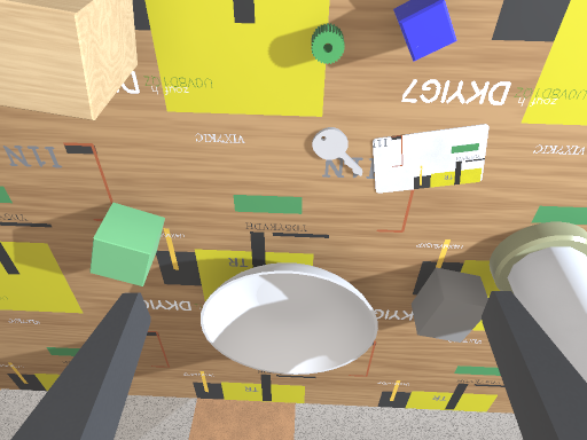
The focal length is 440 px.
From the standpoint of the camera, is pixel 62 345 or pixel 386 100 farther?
pixel 62 345

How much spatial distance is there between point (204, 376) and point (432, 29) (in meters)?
0.513

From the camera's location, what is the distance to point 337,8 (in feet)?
0.901

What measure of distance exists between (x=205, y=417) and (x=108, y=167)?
4.595 ft

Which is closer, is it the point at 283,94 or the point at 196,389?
the point at 283,94

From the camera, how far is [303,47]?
29.2cm

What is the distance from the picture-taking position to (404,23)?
9.98 inches

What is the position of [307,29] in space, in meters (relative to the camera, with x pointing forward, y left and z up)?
(0.284, -0.009, 0.125)

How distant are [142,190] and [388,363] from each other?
0.370 m

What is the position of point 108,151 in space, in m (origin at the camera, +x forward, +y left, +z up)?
(0.355, 0.151, 0.056)

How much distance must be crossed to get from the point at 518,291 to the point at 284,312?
0.768 feet

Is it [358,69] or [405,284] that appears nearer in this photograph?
[358,69]

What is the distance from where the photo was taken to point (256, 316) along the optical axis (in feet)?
1.598

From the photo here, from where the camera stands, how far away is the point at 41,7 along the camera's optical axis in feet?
0.674

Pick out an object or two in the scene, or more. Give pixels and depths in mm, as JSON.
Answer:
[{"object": "bowl", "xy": [289, 320], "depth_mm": 493}, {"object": "cube", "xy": [126, 244], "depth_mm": 363}, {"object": "card", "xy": [430, 158], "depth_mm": 345}, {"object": "block", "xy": [424, 26], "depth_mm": 254}, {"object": "gear", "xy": [330, 49], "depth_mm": 281}, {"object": "key", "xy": [334, 147], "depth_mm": 339}]

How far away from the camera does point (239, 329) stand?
482 millimetres

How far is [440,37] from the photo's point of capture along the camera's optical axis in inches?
10.15

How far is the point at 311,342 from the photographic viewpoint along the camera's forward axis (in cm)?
49.6
